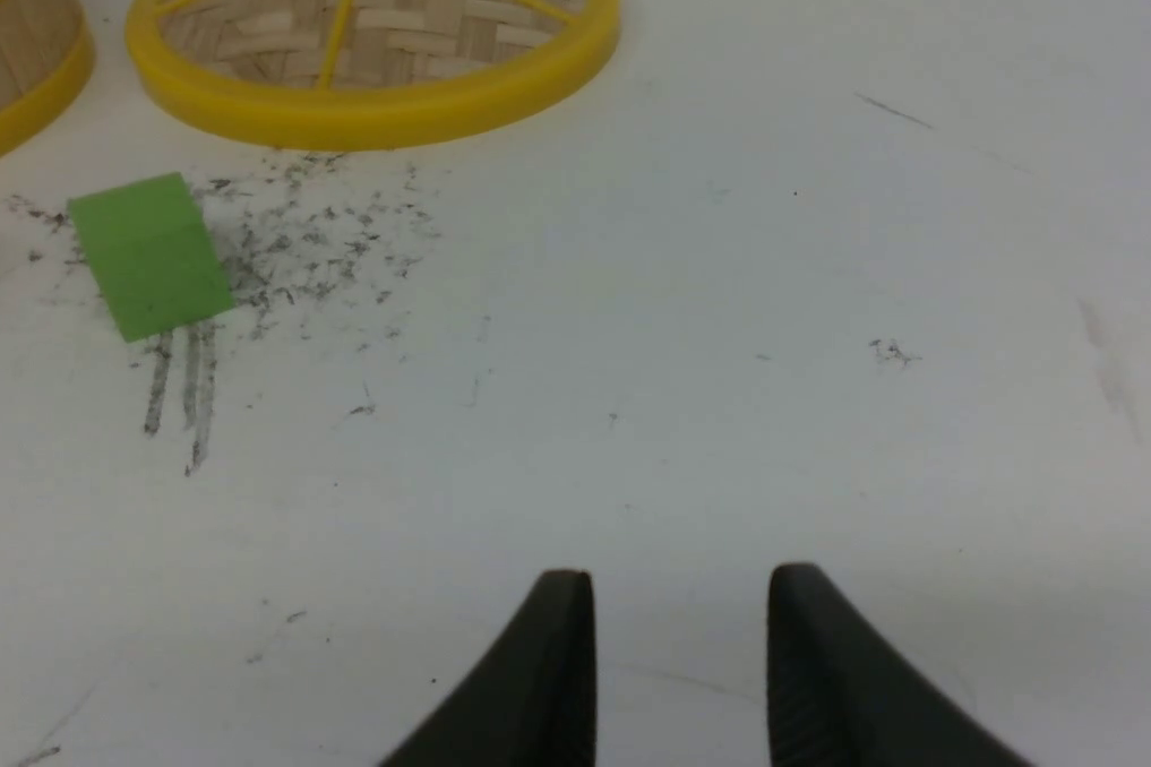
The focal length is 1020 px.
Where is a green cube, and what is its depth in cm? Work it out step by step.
Location: (160, 276)
Edge pixels: (125, 186), (177, 325)
Apparent span = √((177 - 125)² + (325 - 186)²) = 148 px
Real span ≈ 4.6 cm
Depth = focal length · real span / apparent span = 1020 · 4.6 / 148 = 31.7 cm
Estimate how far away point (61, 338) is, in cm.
33.1
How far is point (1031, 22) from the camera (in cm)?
51.0
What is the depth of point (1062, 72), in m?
0.47
